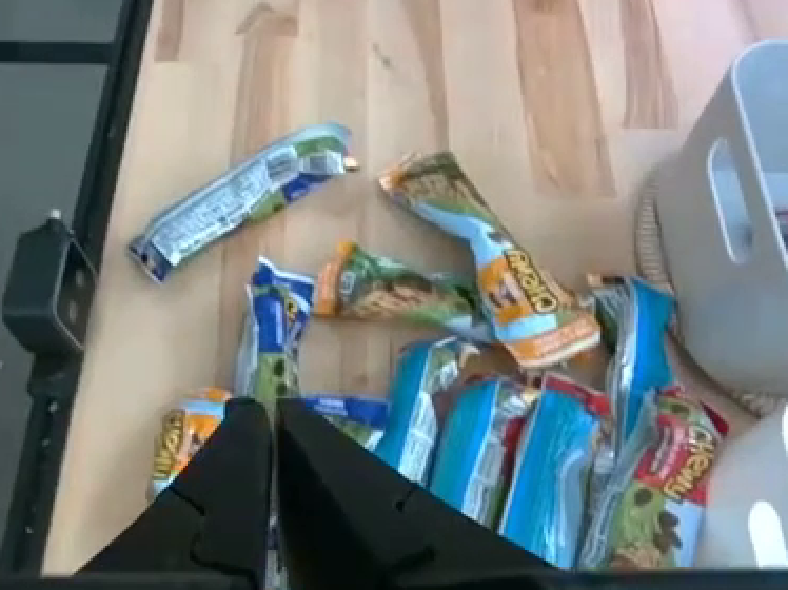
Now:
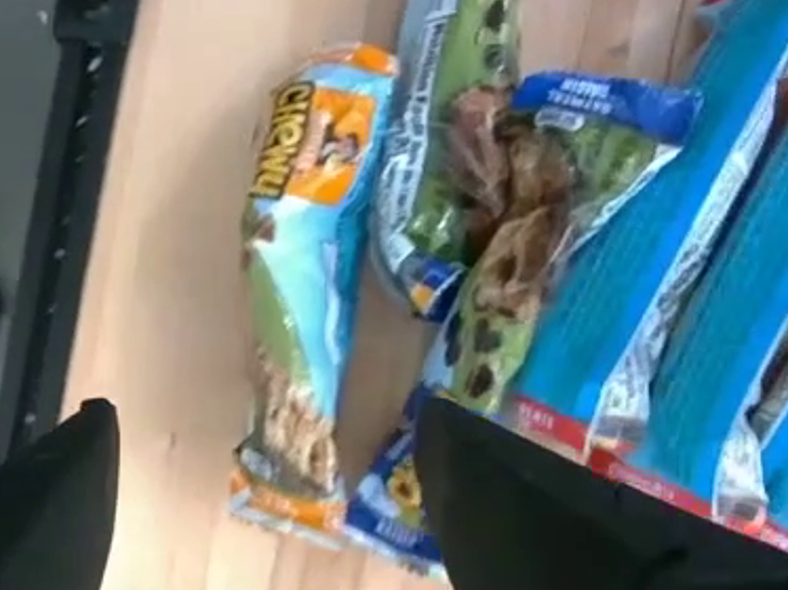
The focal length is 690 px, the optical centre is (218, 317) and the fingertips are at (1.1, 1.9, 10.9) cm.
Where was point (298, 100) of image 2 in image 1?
[175, 421]
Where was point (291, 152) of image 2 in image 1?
[173, 451]
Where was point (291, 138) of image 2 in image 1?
[173, 443]
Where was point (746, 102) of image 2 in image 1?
[409, 404]
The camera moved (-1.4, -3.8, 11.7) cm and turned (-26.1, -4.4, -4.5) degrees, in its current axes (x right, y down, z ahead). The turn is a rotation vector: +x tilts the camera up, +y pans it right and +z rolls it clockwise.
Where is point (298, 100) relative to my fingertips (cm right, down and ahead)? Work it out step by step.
In image 1: (175, 421)
Lens distortion: small
Corrected for the turn = (175, 421) rotated by (26.1, 4.4, 4.5) degrees = (233, 98)
Shift in x = 233 - 298 = -65 px
Pixels from centre = 233 - 218 = 15 px
Depth = (focal length × move right - pixels from centre × move ahead) / shift = (690 × (-1.4) - 15 × 11.7) / (-65) = (-966 - 175.5) / (-65) = -1141.5 / (-65) = 17.6 cm
Right of the camera = (x - centre x) × depth / focal length = (298 - 218) × 17.6 / 690 = 2.0 cm
Down from the camera = (y - centre y) × depth / focal length = (100 - 317) × 17.6 / 690 = -5.5 cm
From the fingertips = (right, down, depth) - fingertips = (2.0, -5.5, 17.6) - (1.1, 1.9, 10.9) = (0.9, -7.4, 6.7) cm
Would the fingertips close on that exact spot? no
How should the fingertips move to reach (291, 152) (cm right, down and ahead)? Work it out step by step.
In image 1: (173, 451)
Lens distortion: small
Corrected for the turn = (173, 451) rotated by (26.1, 4.4, 4.5) degrees = (229, 129)
Shift in x = 229 - 291 = -62 px
Pixels from centre = 229 - 218 = 11 px
Depth = (focal length × move right - pixels from centre × move ahead) / shift = (690 × (-1.4) - 11 × 11.7) / (-62) = (-966 - 128.7) / (-62) = -1094.7 / (-62) = 17.7 cm
Right of the camera = (x - centre x) × depth / focal length = (291 - 218) × 17.7 / 690 = 1.9 cm
Down from the camera = (y - centre y) × depth / focal length = (152 - 317) × 17.7 / 690 = -4.2 cm
From the fingertips = (right, down, depth) - fingertips = (1.9, -4.2, 17.7) - (1.1, 1.9, 10.9) = (0.8, -6.1, 6.8) cm
Would the fingertips close on that exact spot? no
